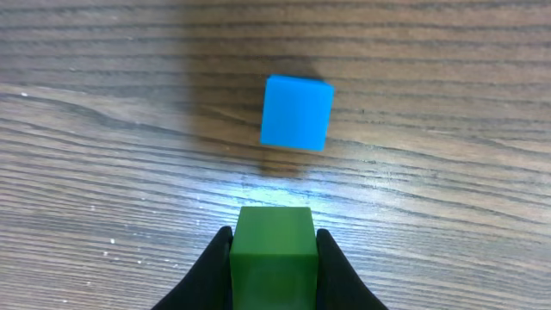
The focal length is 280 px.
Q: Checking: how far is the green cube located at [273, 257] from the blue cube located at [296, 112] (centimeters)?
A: 5.6 centimeters
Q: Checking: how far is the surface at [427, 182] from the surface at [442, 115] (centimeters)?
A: 3.5 centimeters
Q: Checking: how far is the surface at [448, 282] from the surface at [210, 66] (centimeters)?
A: 18.1 centimeters
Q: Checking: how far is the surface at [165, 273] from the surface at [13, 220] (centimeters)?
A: 9.2 centimeters
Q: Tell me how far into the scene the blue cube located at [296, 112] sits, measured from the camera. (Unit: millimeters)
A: 109 millimeters
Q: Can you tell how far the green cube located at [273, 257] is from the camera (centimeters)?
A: 7.8 centimeters
